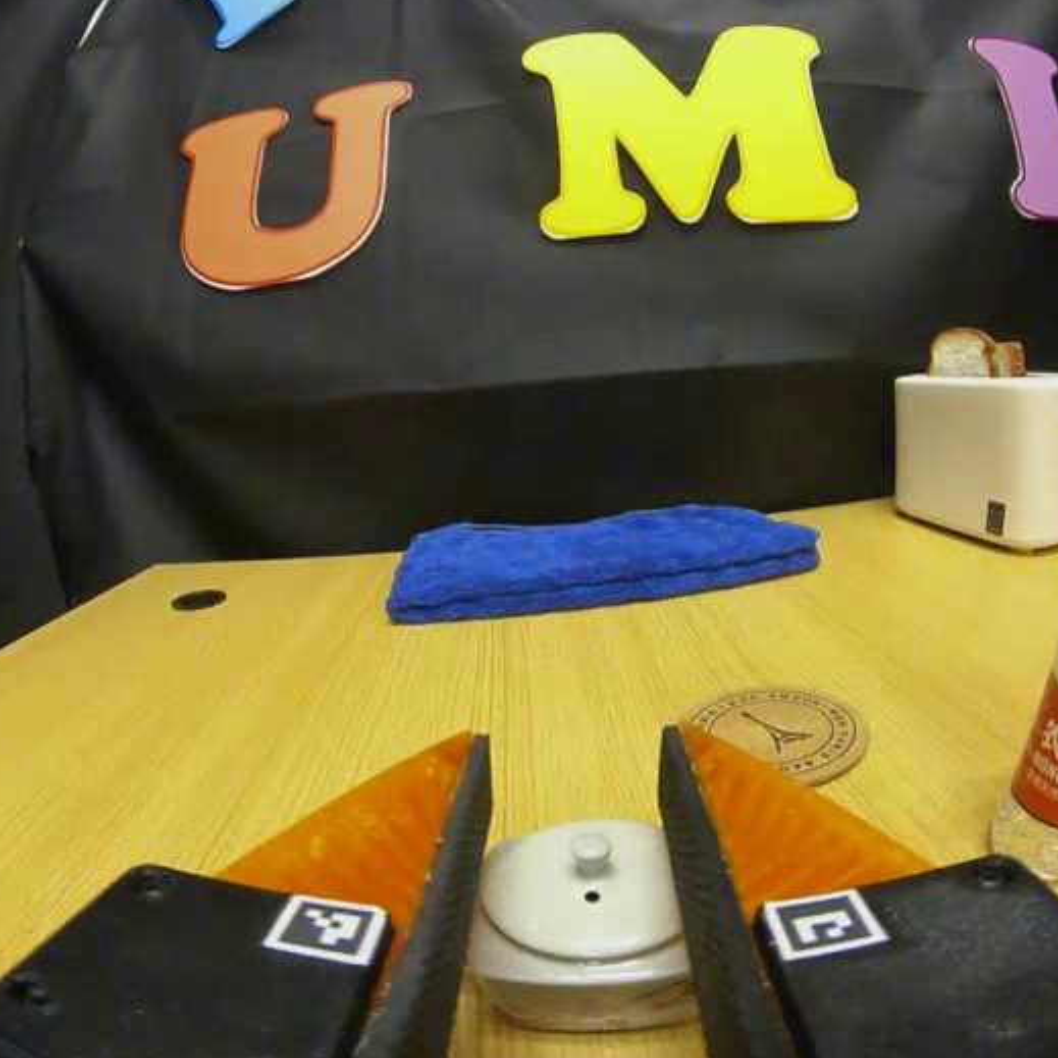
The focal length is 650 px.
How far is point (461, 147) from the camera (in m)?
0.629
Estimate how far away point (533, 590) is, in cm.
47.2
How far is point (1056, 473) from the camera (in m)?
0.421
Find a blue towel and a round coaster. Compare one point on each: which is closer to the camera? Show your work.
Blue towel: at (681, 549), depth ~ 50.0 cm
Round coaster: at (791, 728), depth ~ 27.7 cm
Comparison: 27.7 < 50.0
Closer to the camera: round coaster
